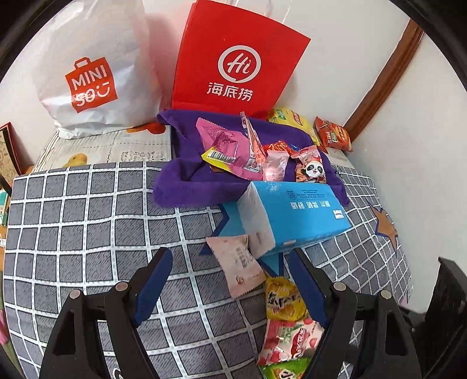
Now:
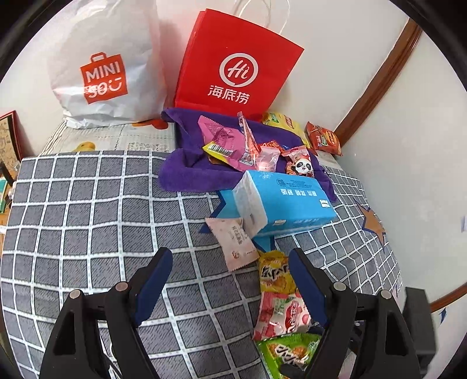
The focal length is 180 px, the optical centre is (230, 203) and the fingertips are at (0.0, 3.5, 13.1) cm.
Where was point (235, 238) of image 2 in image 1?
[239, 261]
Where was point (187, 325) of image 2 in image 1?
[188, 354]
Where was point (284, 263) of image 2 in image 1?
[292, 293]
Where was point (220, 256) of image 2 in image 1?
[223, 280]
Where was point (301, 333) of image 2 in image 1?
[307, 357]
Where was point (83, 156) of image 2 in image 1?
[73, 172]
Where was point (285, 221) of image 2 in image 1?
[295, 241]
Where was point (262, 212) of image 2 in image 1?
[269, 233]
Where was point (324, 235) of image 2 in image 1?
[336, 245]
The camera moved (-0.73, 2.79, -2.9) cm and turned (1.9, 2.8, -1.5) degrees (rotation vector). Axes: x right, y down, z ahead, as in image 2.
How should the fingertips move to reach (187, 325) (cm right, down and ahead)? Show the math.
In image 1: (188, 354)
Lens distortion: too large to triangulate
Estimated depth ≈ 14.7 cm
Right of the camera ≈ -4.3 cm
Down from the camera ≈ 12.4 cm
From the fingertips = (right, down, depth) - fingertips = (-4.3, 12.4, 14.7) - (0.0, 3.5, 13.1) = (-4.3, 8.9, 1.6) cm
Would closing now pinch that exact spot? no
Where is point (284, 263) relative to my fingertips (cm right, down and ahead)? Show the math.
In image 1: (292, 293)
Lens distortion: too large to triangulate
Estimated depth ≈ 18.3 cm
Right of the camera ≈ 5.9 cm
Down from the camera ≈ 6.6 cm
From the fingertips = (right, down, depth) - fingertips = (5.9, 6.6, 18.3) - (0.0, 3.5, 13.1) = (5.9, 3.1, 5.2) cm
Would closing now pinch that exact spot? no
